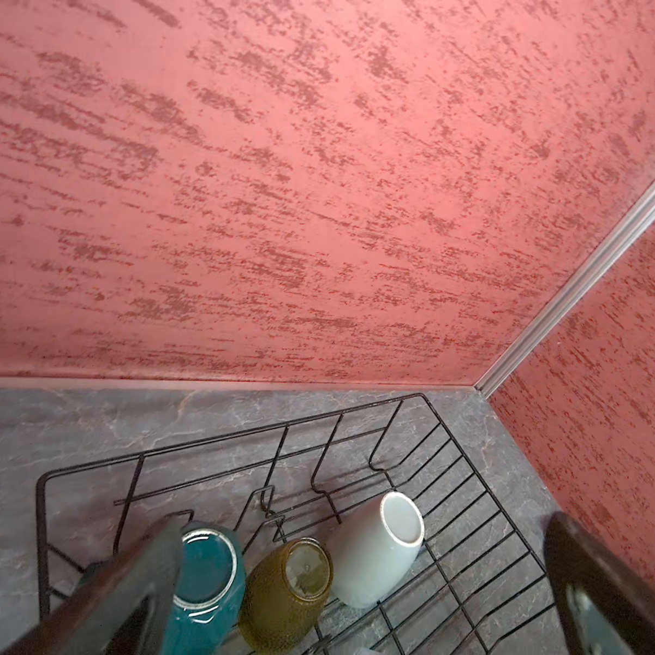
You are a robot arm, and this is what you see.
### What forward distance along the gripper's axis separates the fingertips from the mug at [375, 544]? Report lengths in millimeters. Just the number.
165

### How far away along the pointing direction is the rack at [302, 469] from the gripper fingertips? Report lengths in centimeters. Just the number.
30.7

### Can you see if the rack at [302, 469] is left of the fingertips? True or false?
true

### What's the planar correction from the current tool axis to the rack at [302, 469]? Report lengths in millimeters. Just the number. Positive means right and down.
[-83, 309]

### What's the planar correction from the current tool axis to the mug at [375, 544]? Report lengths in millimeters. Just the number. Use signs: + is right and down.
[12, 250]

